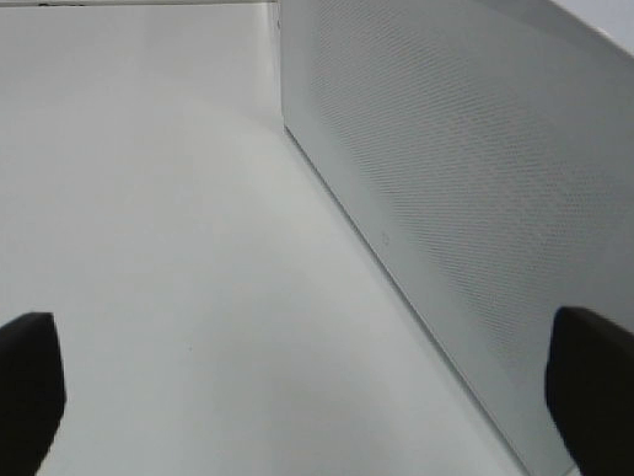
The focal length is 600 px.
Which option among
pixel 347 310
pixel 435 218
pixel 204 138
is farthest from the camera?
pixel 204 138

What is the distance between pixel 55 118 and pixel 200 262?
0.695 feet

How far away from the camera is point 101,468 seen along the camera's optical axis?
0.346 meters

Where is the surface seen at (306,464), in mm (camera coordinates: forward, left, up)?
(349, 6, -125)

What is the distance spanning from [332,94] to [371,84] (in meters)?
0.060

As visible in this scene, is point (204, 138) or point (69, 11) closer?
point (204, 138)

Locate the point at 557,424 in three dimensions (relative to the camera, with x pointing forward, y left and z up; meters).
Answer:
(0.122, -0.047, -0.036)

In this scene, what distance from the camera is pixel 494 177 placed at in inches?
10.83

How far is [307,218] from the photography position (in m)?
0.459

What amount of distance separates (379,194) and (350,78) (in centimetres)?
7.7

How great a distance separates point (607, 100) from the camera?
203mm

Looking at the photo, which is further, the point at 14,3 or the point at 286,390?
the point at 14,3

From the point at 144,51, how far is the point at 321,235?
0.290 m

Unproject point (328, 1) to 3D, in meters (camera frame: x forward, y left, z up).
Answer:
(0.359, -0.007, 0.143)

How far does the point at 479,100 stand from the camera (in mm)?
263

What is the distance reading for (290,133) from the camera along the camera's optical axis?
0.516m

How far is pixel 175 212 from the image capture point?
18.21 inches

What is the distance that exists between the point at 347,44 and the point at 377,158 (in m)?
0.071

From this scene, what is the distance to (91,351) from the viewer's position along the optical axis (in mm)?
390

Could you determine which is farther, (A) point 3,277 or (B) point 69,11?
(B) point 69,11

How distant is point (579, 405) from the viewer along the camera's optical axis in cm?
11.3

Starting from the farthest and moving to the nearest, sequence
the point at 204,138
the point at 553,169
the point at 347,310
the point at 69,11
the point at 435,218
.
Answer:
the point at 69,11 > the point at 204,138 > the point at 347,310 > the point at 435,218 > the point at 553,169
